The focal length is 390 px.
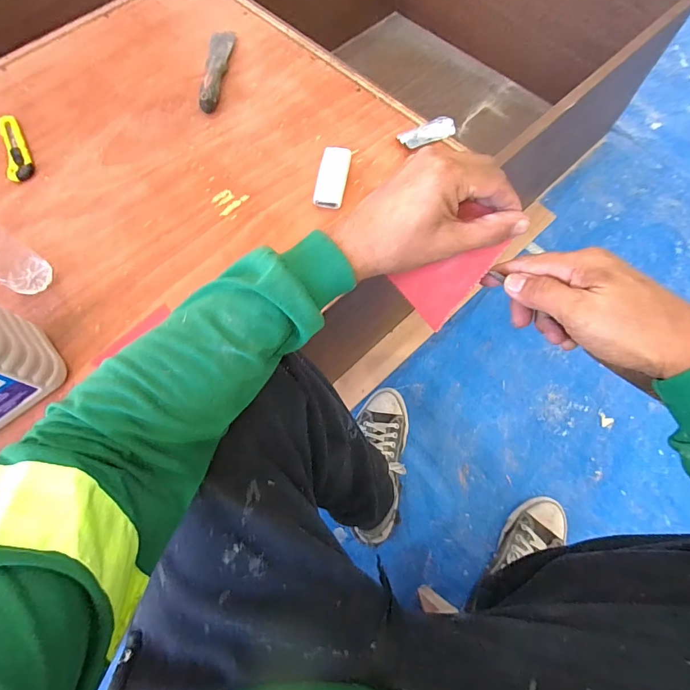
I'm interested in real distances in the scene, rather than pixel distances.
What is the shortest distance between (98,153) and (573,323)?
0.70 metres

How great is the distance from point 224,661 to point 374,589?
147 mm

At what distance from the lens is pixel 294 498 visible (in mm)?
368

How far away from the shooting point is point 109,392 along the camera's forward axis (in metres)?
0.26

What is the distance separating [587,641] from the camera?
0.977 ft

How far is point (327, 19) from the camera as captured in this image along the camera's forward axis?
41.40 inches

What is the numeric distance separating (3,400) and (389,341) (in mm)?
626

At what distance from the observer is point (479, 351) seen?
0.84 metres

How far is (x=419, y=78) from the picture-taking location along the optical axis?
1066 mm

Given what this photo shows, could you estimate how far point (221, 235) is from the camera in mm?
560

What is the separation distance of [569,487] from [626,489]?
0.341 feet

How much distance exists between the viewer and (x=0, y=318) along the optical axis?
0.41 metres

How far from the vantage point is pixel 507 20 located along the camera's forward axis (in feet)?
3.38

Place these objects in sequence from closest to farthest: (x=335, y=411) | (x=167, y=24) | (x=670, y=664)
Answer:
(x=670, y=664)
(x=335, y=411)
(x=167, y=24)

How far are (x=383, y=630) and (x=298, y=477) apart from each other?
0.493 ft

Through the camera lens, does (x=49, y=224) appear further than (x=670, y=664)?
Yes

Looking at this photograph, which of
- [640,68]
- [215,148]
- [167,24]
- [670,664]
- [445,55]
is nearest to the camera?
[670,664]

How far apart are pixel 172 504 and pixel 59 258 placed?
16.81 inches

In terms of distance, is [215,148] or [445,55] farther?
[445,55]

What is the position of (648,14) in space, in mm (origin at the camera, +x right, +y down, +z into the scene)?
(615, -668, 810)

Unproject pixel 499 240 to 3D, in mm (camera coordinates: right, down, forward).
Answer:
(124, -83, 314)

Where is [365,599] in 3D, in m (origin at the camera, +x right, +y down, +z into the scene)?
(0.019, 0.236, 0.350)

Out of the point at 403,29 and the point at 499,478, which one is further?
the point at 403,29
